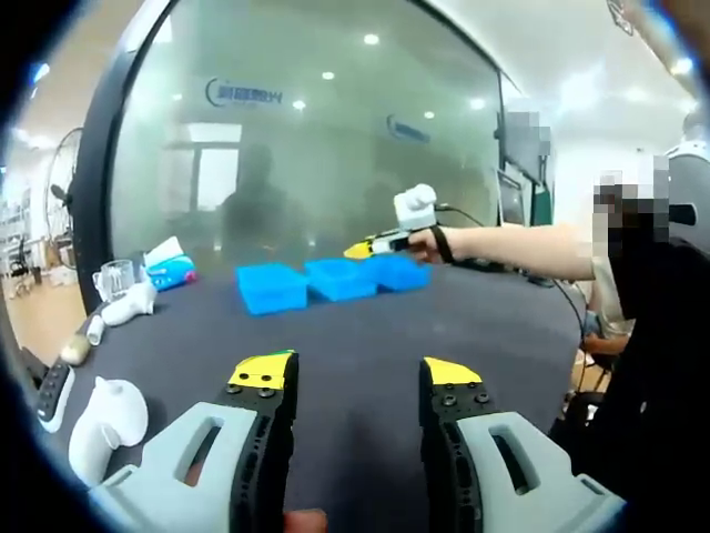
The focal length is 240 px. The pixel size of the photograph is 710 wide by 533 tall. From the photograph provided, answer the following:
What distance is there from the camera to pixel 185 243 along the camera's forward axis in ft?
1.665

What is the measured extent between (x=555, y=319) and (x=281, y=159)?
80.9 centimetres

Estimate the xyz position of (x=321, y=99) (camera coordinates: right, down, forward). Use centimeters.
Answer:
(-13.4, -51.3, 62.5)

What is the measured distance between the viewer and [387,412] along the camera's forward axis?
190mm

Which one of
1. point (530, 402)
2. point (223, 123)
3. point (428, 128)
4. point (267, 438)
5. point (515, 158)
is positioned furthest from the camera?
point (428, 128)

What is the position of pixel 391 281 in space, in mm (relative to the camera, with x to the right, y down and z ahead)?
(68, 54, 559)

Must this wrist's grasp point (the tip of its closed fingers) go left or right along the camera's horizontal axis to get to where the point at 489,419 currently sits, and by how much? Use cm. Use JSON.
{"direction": "right", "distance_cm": 4.3}

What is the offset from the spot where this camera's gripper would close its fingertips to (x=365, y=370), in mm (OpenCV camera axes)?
(6, 81, 133)

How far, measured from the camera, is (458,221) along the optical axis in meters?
1.094

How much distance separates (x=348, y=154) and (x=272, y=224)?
0.337 m

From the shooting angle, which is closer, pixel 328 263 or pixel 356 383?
pixel 356 383

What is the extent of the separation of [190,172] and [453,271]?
2.850 ft

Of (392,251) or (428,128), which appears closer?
(392,251)

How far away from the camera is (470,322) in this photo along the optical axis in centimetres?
38.5

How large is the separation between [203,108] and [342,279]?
23.94 inches

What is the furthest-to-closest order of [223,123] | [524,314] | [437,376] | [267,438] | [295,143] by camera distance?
[295,143] → [223,123] → [524,314] → [437,376] → [267,438]

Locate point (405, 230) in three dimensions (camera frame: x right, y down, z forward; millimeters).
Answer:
(76, -51, 414)

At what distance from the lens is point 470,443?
0.046 m

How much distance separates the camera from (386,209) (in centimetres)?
85.6

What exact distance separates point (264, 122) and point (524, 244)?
2.283 feet

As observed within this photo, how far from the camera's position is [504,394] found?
0.196 meters

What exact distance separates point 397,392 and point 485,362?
0.134m

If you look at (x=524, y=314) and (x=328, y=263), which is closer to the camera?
(x=524, y=314)

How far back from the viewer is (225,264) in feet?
1.920

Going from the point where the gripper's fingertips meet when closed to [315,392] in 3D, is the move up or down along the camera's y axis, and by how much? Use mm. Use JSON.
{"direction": "down", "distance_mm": 88}

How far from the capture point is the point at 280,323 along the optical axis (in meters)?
0.355

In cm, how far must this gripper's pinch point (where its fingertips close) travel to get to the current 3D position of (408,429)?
11.9
